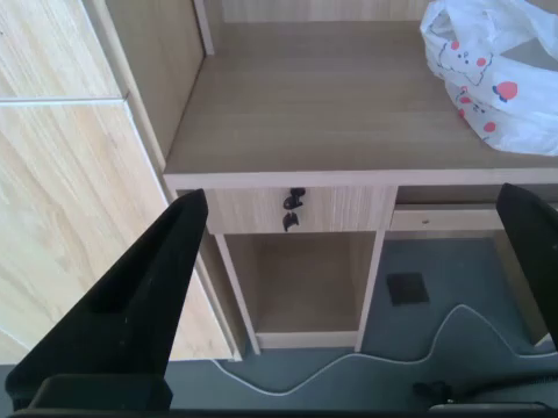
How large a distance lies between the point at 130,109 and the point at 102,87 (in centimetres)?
3.5

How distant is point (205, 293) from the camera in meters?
0.75

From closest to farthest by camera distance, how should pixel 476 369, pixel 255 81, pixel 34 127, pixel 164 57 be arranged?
pixel 34 127 < pixel 164 57 < pixel 255 81 < pixel 476 369

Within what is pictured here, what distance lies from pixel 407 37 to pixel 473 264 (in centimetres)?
75.6

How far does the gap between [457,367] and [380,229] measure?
2.032 feet

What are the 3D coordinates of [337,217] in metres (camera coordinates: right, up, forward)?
(0.092, -0.014, 0.585)

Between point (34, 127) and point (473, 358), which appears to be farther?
point (473, 358)

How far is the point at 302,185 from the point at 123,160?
0.763 ft

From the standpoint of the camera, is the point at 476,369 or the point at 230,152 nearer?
the point at 230,152

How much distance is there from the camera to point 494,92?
0.48 metres

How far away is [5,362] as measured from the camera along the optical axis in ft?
3.64

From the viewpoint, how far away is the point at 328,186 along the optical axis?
0.52 m

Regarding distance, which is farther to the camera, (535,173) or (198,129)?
(198,129)

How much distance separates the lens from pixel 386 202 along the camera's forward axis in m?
0.56

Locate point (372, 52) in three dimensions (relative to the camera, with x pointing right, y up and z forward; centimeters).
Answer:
(17.6, 29.2, 69.8)

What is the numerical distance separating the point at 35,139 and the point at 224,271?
1.377ft

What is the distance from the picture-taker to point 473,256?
1.16 m

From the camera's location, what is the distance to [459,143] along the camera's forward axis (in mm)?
524

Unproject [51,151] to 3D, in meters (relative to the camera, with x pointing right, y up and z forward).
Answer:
(-0.283, 0.072, 0.502)

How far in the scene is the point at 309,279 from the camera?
105.8cm

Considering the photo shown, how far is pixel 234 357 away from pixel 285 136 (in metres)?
0.69

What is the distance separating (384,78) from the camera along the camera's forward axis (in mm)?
641

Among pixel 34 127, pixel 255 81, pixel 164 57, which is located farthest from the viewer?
pixel 255 81
